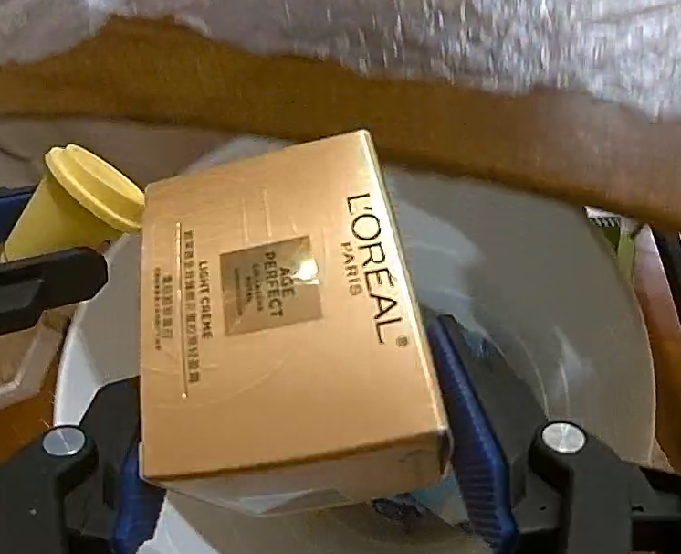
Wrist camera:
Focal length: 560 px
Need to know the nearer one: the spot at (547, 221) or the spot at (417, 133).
the spot at (417, 133)
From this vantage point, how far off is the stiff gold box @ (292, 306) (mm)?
about 86 millimeters
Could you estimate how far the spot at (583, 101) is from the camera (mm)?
about 133 millimeters
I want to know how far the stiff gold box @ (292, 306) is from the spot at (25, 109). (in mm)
about 205 millimeters
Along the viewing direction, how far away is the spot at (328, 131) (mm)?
about 156 millimeters
